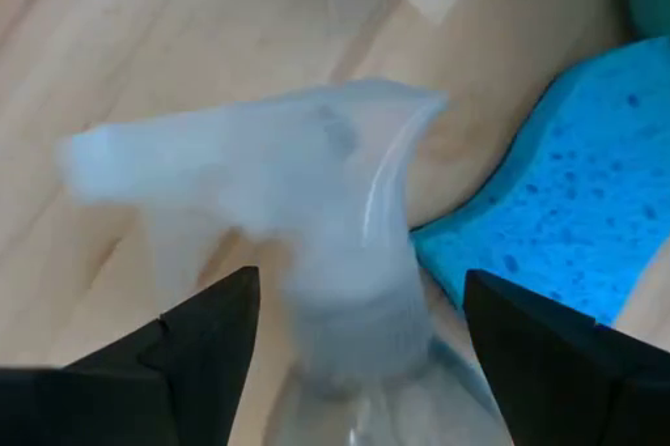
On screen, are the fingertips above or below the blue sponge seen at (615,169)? In the 2D image, the fingertips are below the blue sponge seen at (615,169).
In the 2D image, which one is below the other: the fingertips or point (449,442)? Point (449,442) appears below the fingertips in the 2D image.
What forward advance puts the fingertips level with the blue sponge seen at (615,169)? 3.6 cm forward.
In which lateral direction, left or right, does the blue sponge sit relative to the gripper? Looks like right.
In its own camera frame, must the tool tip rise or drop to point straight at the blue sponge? Camera frame says up.
